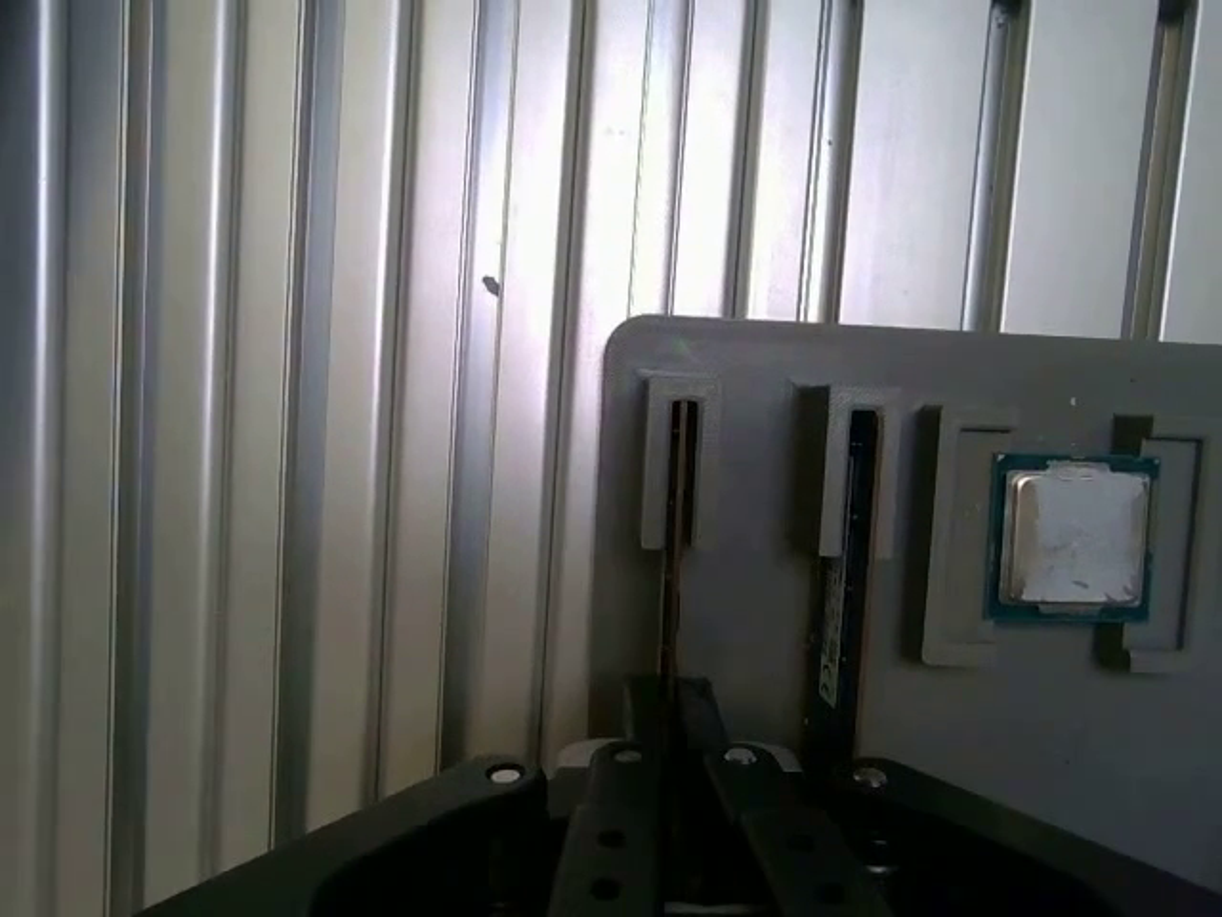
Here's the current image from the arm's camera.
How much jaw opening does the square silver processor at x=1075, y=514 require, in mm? 32
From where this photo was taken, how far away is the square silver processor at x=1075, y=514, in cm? 16.1
